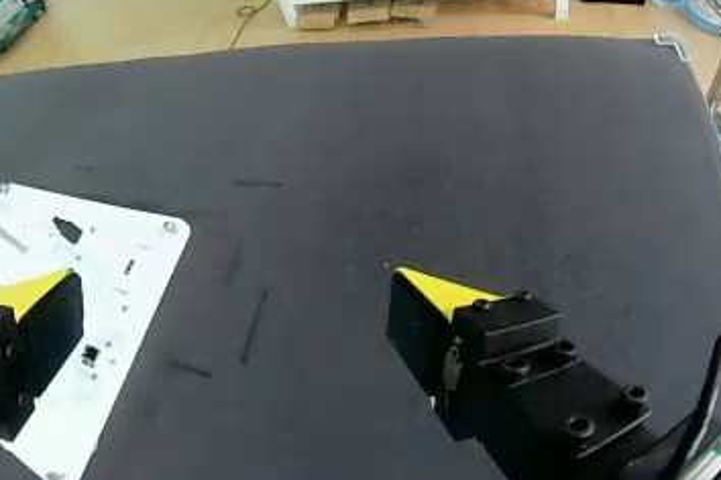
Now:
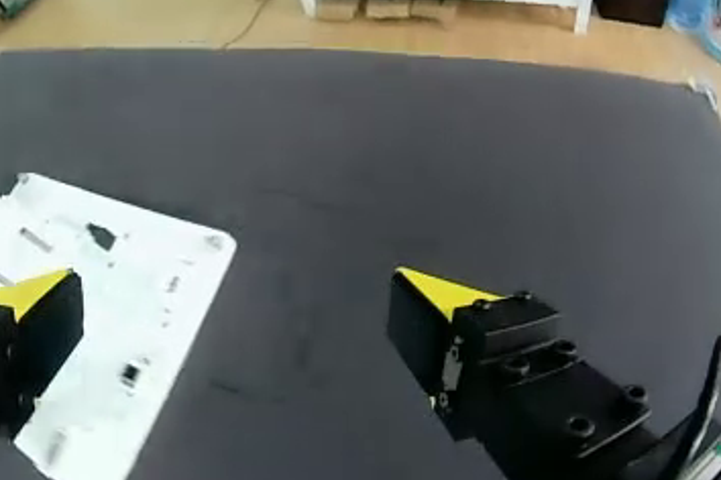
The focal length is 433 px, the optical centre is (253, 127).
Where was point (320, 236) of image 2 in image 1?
[271, 215]
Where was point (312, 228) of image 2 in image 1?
[263, 208]
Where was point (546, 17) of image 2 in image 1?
[526, 6]
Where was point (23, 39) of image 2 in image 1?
[13, 67]
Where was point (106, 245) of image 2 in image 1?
[73, 238]
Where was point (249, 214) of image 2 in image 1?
[204, 200]
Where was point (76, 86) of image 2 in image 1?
[53, 100]
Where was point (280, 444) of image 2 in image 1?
[234, 420]
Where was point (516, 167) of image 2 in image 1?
[466, 133]
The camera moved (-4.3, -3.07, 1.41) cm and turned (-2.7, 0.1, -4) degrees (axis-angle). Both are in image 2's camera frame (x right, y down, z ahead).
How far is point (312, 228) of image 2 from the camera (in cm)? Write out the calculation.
Same point in image 1: (263, 208)
Lens distortion: small
Without the rotation = (263, 208) rotated by (2.7, -0.1, 4) degrees = (257, 188)
Disparity in x = 257 - 312 = -55 px
Pixels from centre = 257 - 253 = 4 px
Depth = (focal length × move right - pixels from centre × move ahead) / disparity = (433 × (-4.3) - 4 × 1.41) / (-55) = (-1861.9 - 5.64) / (-55) = -1867.54 / (-55) = 34.0 cm
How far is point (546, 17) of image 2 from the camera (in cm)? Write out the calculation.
Same point in image 1: (526, 6)
Lens distortion: too large to triangulate
Estimated depth ≈ 125.4 cm
